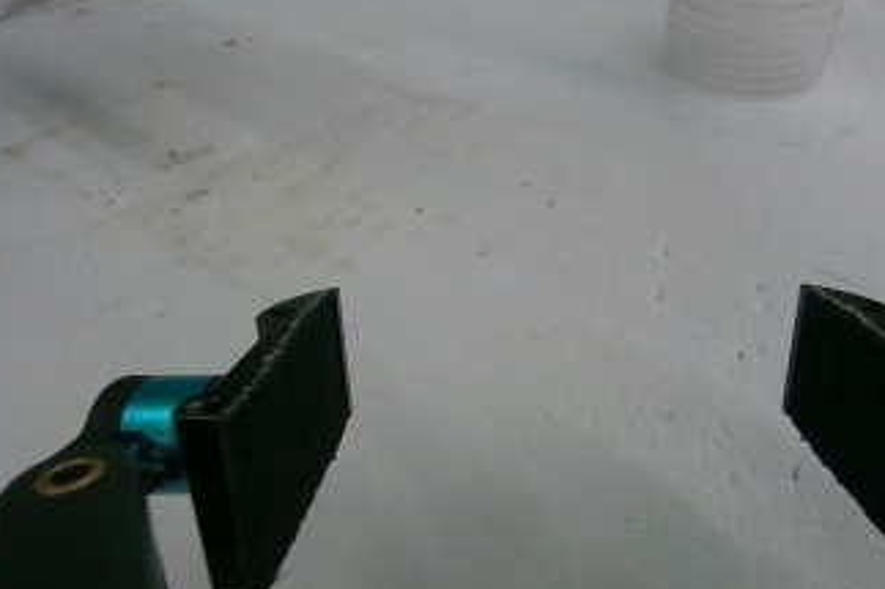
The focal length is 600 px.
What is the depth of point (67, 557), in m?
0.047
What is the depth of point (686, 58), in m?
0.253
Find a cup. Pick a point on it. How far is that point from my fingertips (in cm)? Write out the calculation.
Where the fingertips would meet: pixel (550, 329), depth ~ 11.2 cm
Cup: pixel (752, 20), depth ~ 22.7 cm
Forward = object depth - fingertip depth = 22.7 - 11.2 = 11.5 cm
Right of the fingertips ~ 8.6 cm
Down from the fingertips ~ -11.2 cm
Total distance = sqrt(forward**2 + right**2 + down**2) = sqrt(11.5**2 + 8.6**2 + (-11.2)**2) = 18.2 cm
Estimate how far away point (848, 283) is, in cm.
16.7
